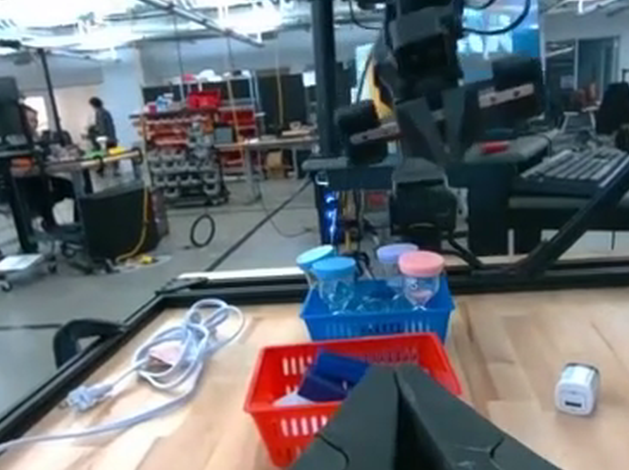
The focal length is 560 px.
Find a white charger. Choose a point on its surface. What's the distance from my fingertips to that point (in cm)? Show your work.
Where the fingertips would meet: at (394, 386), depth ≈ 11.0 cm
White charger: at (576, 386), depth ≈ 43.3 cm
Ahead = object depth - fingertip depth = 43.3 - 11.0 = 32.3 cm
Right of the fingertips ≈ 17.2 cm
Down from the fingertips ≈ 5.7 cm
Total distance = sqrt(ahead^2 + right^2 + down^2) = sqrt(32.3^2 + 17.2^2 + 5.7^2) = 37.0 cm
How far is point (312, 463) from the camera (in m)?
0.066
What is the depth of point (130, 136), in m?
5.060
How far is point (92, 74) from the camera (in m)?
4.875
